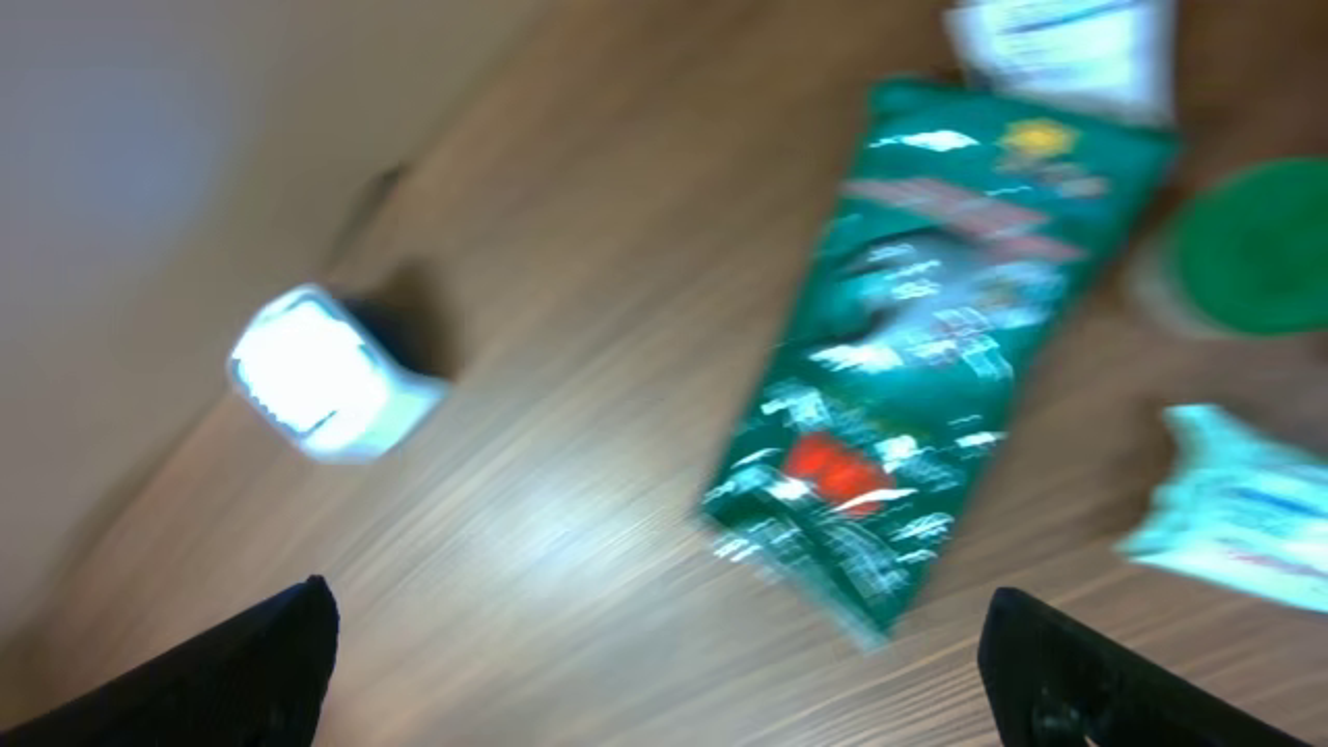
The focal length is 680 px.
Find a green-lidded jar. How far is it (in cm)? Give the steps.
Location: (1233, 277)
Endpoints: (1232, 177), (1232, 335)
Span in the image = 335 - 177 = 158 px
Physical span ≈ 6.1 cm
Distance = focal length × physical span / span in the image = 680 × 6.1 / 158 = 26.3 cm
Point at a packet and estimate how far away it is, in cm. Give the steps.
Location: (999, 187)
Endpoints: (766, 560), (1036, 103)
Span in the image = √((1036 - 766)² + (560 - 103)²) = 531 px
Physical span ≈ 28.4 cm
Distance = focal length × physical span / span in the image = 680 × 28.4 / 531 = 36.4 cm
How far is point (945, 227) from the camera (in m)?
0.350
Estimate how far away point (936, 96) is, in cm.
36.2
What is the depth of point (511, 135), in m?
0.510
